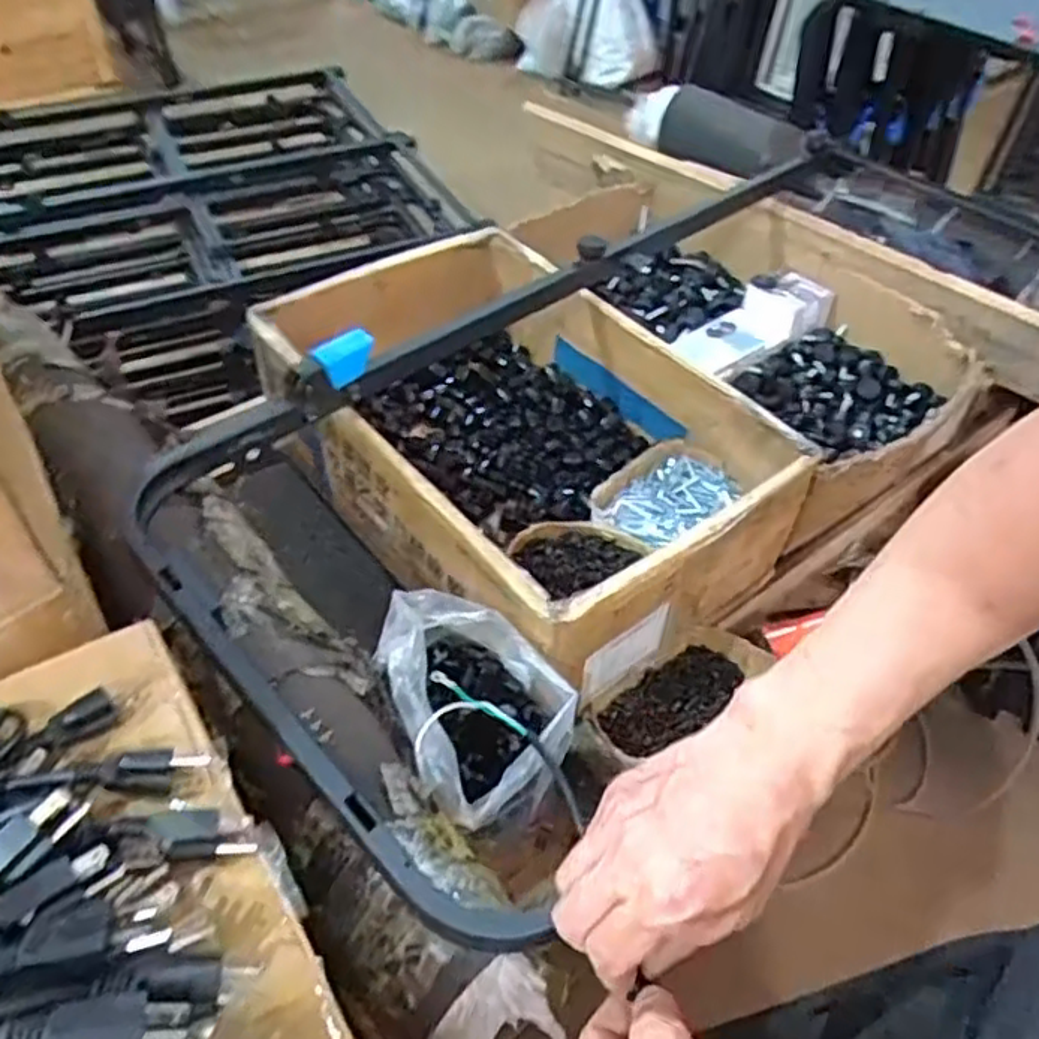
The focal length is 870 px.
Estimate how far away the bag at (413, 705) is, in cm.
71.1
